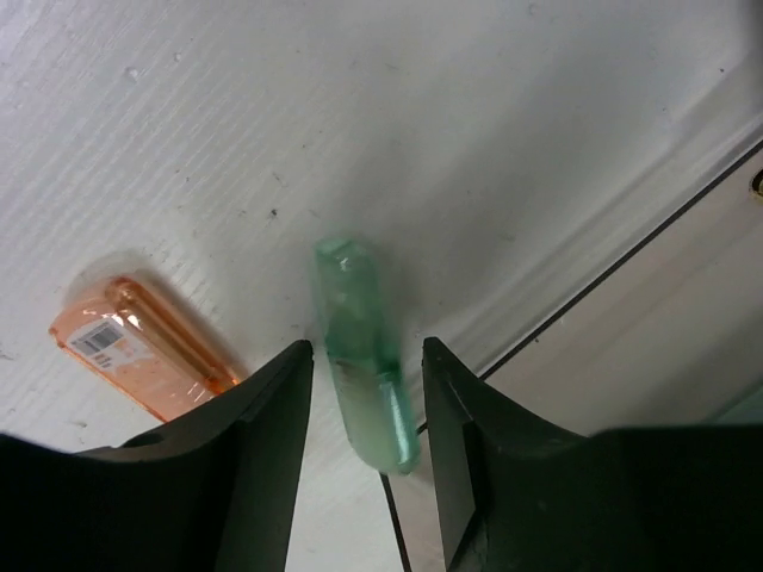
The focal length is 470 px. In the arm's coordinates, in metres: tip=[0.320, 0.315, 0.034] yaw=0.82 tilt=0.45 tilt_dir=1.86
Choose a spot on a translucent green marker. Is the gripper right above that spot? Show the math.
Translucent green marker: pixel (361, 340)
Spot straight below the gripper: (367, 350)
Error right in the image ≈ -0.001 m
Error up in the image ≈ 0.006 m
Image right, in the arm's axes = (cos(yaw), sin(yaw)) = (cos(0.82), sin(0.82)) = (0.682, 0.731)
Image up, in the arm's axes = (-sin(yaw), cos(yaw)) = (-0.731, 0.682)
Move = error right × image right + error up × image up = -0.001 × (0.682, 0.731) + 0.006 × (-0.731, 0.682) = (-0.005, 0.003) m
New position = tip + move = (0.320, 0.315) + (-0.005, 0.003) = (0.315, 0.318) m
Length of the move = √((-0.005)² + 0.003²) = 0.006 m
Lined up (within 0.02 m)? 0.006 < 0.02, so yes
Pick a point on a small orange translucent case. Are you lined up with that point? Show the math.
Small orange translucent case: pixel (123, 328)
Spot straight below the gripper: (367, 350)
Error right in the image ≈ -0.065 m
Error up in the image ≈ 0.023 m
Image right, in the arm's axes = (cos(yaw), sin(yaw)) = (cos(0.82), sin(0.82)) = (0.682, 0.731)
Image up, in the arm's axes = (-sin(yaw), cos(yaw)) = (-0.731, 0.682)
Move = error right × image right + error up × image up = -0.065 × (0.682, 0.731) + 0.023 × (-0.731, 0.682) = (-0.061, -0.032) m
New position = tip + move = (0.320, 0.315) + (-0.061, -0.032) = (0.259, 0.283) m
Length of the move = √((-0.061)² + (-0.032)²) = 0.069 m
Lined up (within 0.02 m)? 0.069 ≥ 0.02, so no
